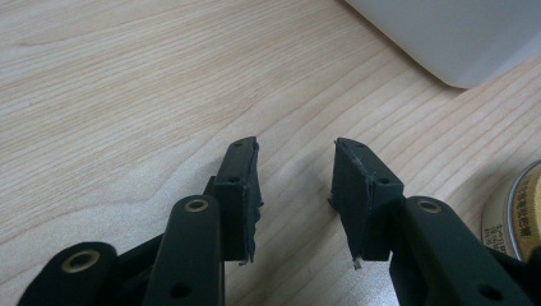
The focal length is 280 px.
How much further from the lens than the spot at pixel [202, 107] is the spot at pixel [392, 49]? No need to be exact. ~0.02 metres
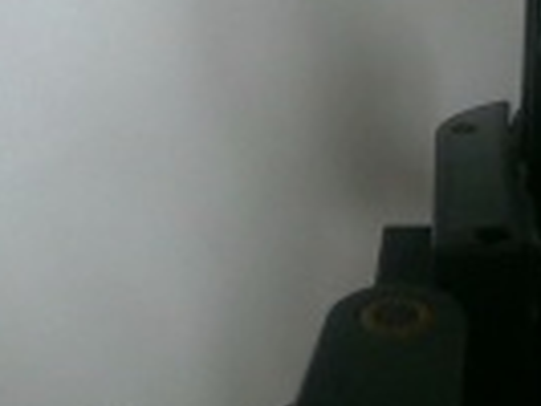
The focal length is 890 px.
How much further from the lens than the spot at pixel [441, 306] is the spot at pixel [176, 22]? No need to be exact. ~0.10 metres
